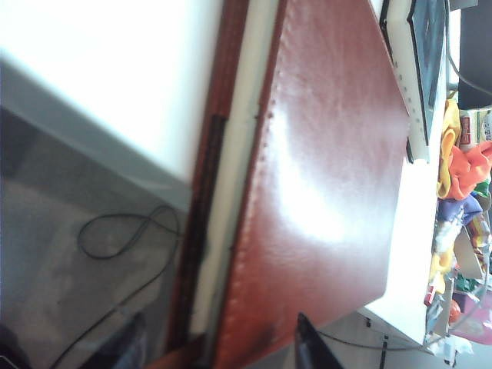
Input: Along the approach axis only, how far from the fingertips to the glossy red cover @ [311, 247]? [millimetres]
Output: 36
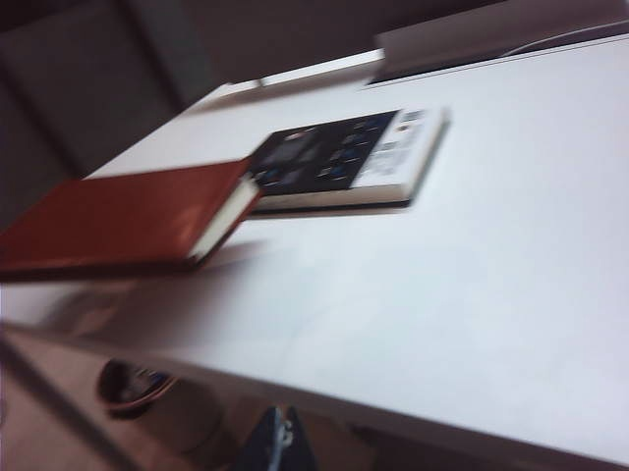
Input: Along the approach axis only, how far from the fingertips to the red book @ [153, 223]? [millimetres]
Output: 236
